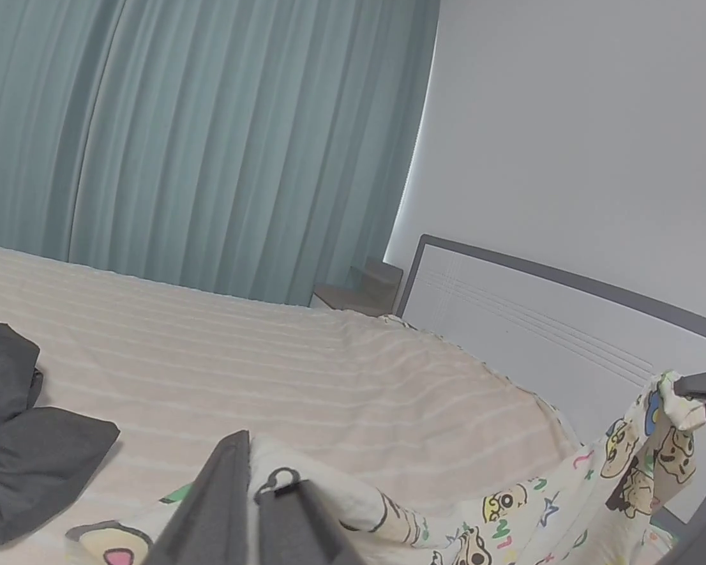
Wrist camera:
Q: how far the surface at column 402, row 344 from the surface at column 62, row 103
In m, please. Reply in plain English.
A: The surface at column 402, row 344 and the surface at column 62, row 103 sit about 1.76 metres from each other.
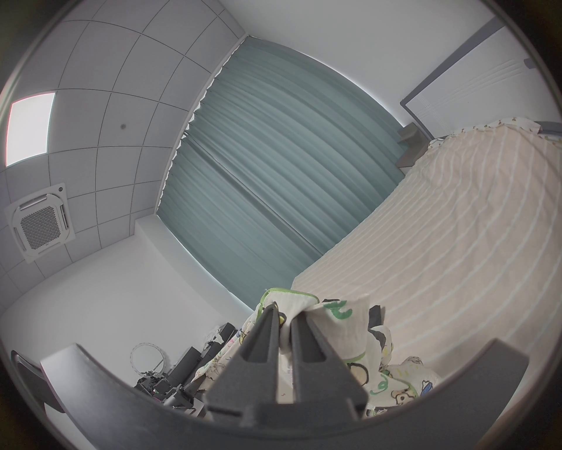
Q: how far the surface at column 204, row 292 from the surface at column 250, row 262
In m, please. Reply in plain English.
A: The surface at column 204, row 292 and the surface at column 250, row 262 sit about 0.97 metres from each other.
